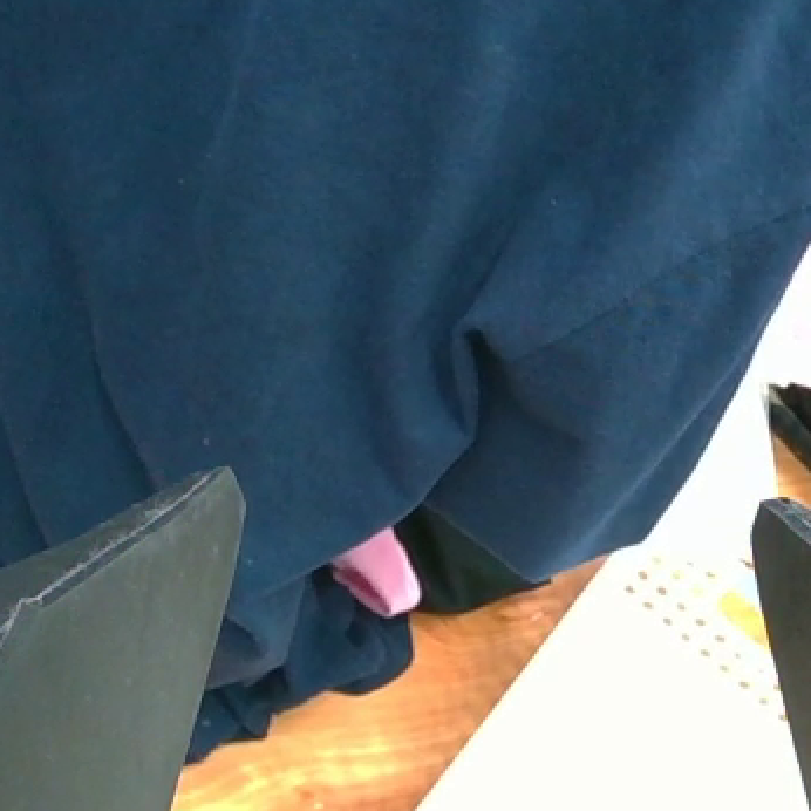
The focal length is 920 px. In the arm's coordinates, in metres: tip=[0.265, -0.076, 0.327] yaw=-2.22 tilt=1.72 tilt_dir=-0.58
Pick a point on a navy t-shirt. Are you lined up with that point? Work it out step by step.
Navy t-shirt: at (380, 169)
Spot straight below the gripper: below the picture
Gap right in the picture ≈ -0.029 m
Gap up in the picture ≈ 0.098 m
Picture right, in the arm's axes = (cos(yaw), sin(yaw)) = (cos(-2.22), sin(-2.22)) = (-0.605, -0.797)
Picture up, in the arm's axes = (-sin(yaw), cos(yaw)) = (0.797, -0.605)
Move = gap right * picture right + gap up * picture up = -0.029 * (-0.605, -0.797) + 0.098 * (0.797, -0.605) = (0.096, -0.036) m
Target = tip + move = (0.265, -0.076) + (0.096, -0.036) = (0.361, -0.112) m
Distance to move = sqrt(0.096^2 + (-0.036)^2) = 0.103 m
Lined up (within 0.02 m)? 0.103 >= 0.02, so no
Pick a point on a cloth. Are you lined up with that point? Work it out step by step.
Cloth: at (376, 570)
Spot straight below the gripper: below the picture
Gap right in the picture ≈ 0.037 m
Gap up in the picture ≈ 0.173 m
Picture right, in the arm's axes = (cos(yaw), sin(yaw)) = (cos(-2.22), sin(-2.22)) = (-0.605, -0.797)
Picture up, in the arm's axes = (-sin(yaw), cos(yaw)) = (0.797, -0.605)
Move = gap right * picture right + gap up * picture up = 0.037 * (-0.605, -0.797) + 0.173 * (0.797, -0.605) = (0.115, -0.134) m
Target = tip + move = (0.265, -0.076) + (0.115, -0.134) = (0.380, -0.210) m
Distance to move = sqrt(0.115^2 + (-0.134)^2) = 0.177 m
Lined up (within 0.02 m)? 0.177 >= 0.02, so no
